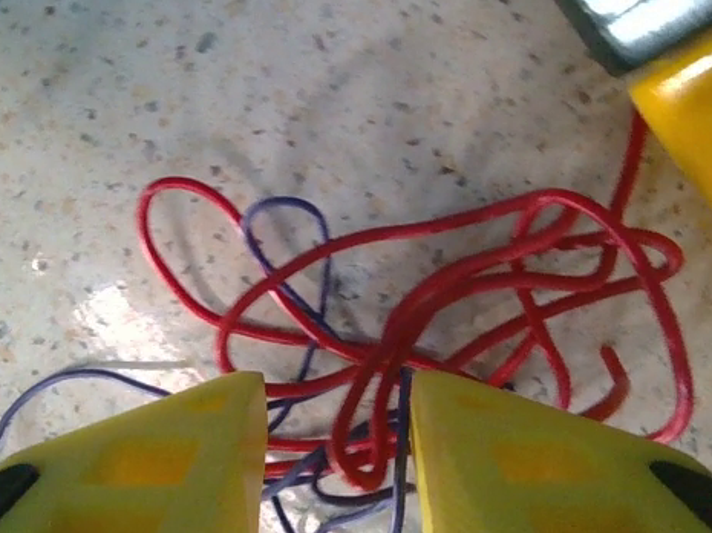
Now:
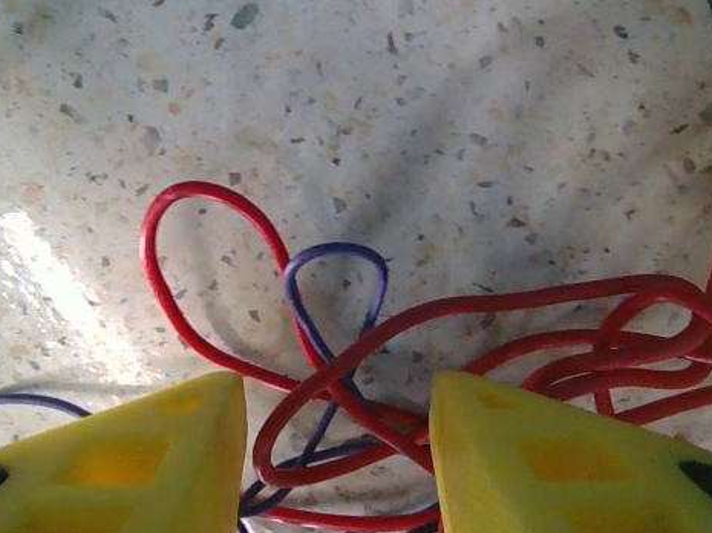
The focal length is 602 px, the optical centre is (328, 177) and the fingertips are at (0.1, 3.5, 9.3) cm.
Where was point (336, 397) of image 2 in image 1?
[314, 339]
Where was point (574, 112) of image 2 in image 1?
[476, 70]
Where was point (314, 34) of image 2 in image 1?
[260, 47]
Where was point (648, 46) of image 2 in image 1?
[527, 6]
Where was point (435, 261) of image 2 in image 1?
[385, 213]
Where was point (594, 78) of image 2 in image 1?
[487, 40]
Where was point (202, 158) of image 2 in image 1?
[189, 158]
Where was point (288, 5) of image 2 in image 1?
[237, 28]
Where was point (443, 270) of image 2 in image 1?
[392, 219]
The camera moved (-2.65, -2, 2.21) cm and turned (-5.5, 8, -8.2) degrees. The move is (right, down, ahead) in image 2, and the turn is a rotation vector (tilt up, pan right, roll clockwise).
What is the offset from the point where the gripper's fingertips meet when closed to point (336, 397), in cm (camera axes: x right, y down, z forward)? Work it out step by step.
Match in image 1: (314, 339)
Lens distortion: small
With the camera's turn undone = (314, 339) rotated by (5.5, -8, 8.2) degrees = (212, 271)
Shift in y = 271 - 397 = -126 px
Pixels from centre = 271 - 177 = 94 px
Depth = (focal length * move down - pixels from centre * move ahead) / shift = (602 * (-2) - 94 * 2.21) / (-126) = (-1204 - 207.74) / (-126) = -1411.74 / (-126) = 11.2 cm
Right of the camera = (x - centre x) * depth / focal length = (336 - 328) * 11.2 / 602 = 0.1 cm
Down from the camera = (y - centre y) * depth / focal length = (397 - 177) * 11.2 / 602 = 4.1 cm
Offset = (right, down, depth) - fingertips = (0.1, 4.1, 11.2) - (0.1, 3.5, 9.3) = (0.0, 0.6, 1.9) cm
Between the fingers? maybe
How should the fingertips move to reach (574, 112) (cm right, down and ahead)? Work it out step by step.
Match in image 1: (476, 70)
Lens distortion: small
With the camera's turn undone = (476, 70) rotated by (5.5, -8, 8.2) degrees = (409, 29)
Shift in x = 409 - 574 = -165 px
Pixels from centre = 409 - 328 = 81 px
Depth = (focal length * move right - pixels from centre * move ahead) / shift = (602 * (-2.65) - 81 * 2.21) / (-165) = (-1595.3 - 179.01) / (-165) = -1774.31 / (-165) = 10.8 cm
Right of the camera = (x - centre x) * depth / focal length = (574 - 328) * 10.8 / 602 = 4.4 cm
Down from the camera = (y - centre y) * depth / focal length = (112 - 177) * 10.8 / 602 = -1.2 cm
Offset = (right, down, depth) - fingertips = (4.4, -1.2, 10.8) - (0.1, 3.5, 9.3) = (4.3, -4.7, 1.5) cm
Between the fingers? no
